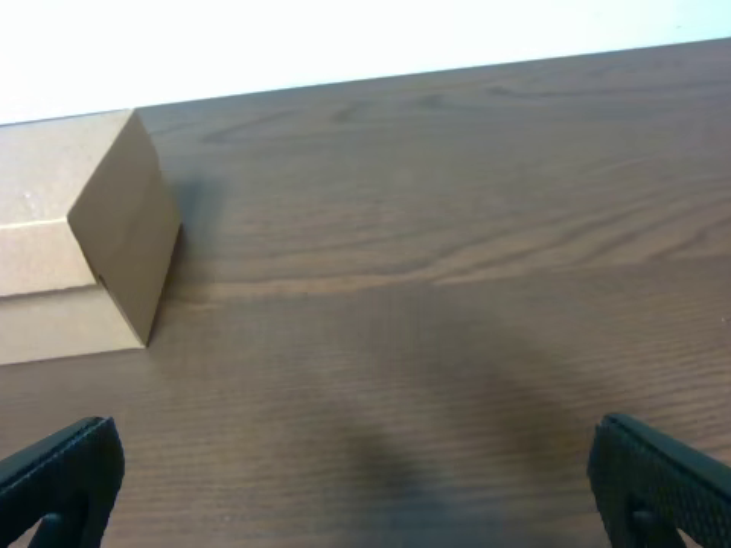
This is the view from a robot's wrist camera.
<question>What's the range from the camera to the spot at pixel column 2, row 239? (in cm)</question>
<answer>Approx. 23.3 centimetres</answer>
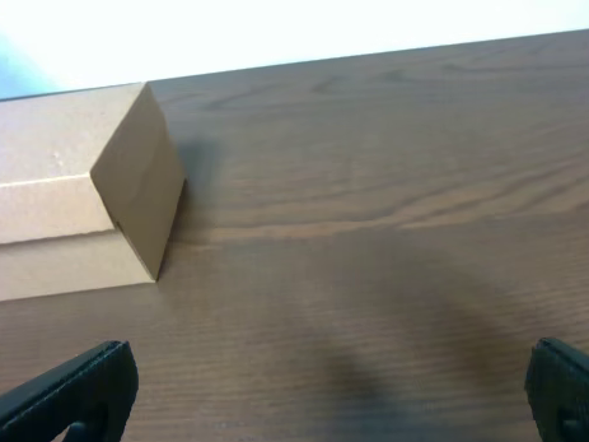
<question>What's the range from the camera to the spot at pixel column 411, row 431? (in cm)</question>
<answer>Approx. 21.1 centimetres</answer>
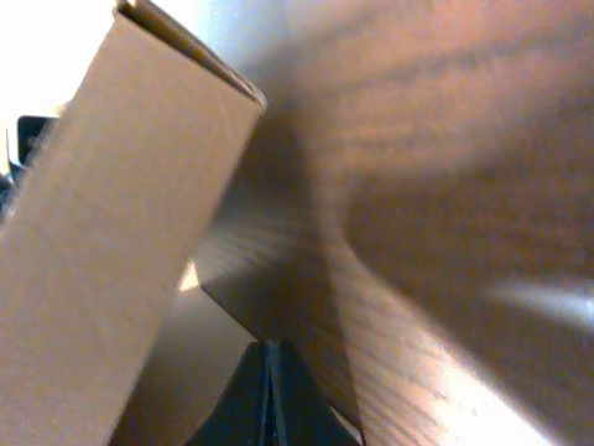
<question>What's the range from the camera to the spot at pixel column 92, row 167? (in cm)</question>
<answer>Approx. 7.4 centimetres</answer>
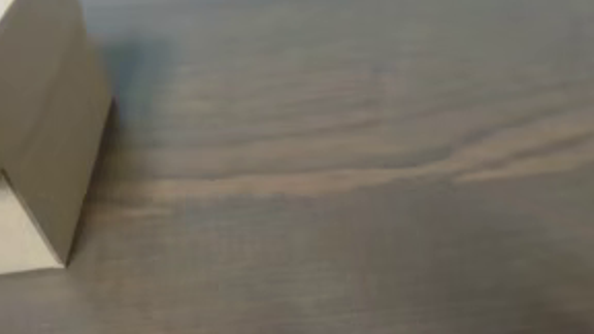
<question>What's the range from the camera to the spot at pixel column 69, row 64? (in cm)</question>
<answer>Approx. 35.0 centimetres</answer>
